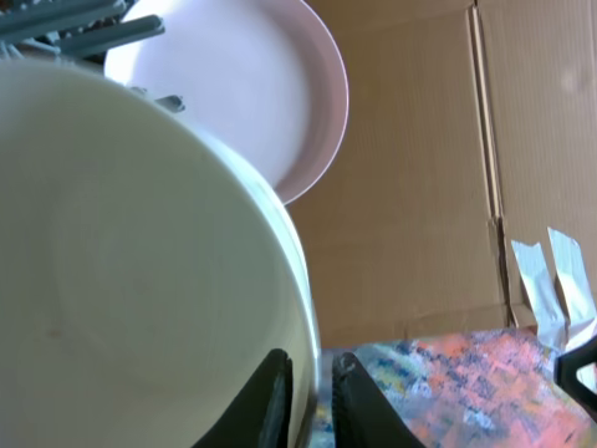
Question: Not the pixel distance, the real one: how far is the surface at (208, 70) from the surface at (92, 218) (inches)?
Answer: Approx. 9.2 inches.

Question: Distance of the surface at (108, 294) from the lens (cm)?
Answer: Approx. 13.0 centimeters.

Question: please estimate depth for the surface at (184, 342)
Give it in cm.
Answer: Approx. 12.5 centimeters.

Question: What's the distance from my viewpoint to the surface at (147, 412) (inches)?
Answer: Approx. 4.9 inches.

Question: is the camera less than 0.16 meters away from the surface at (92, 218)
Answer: Yes.

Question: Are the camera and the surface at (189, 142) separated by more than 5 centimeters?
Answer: Yes.

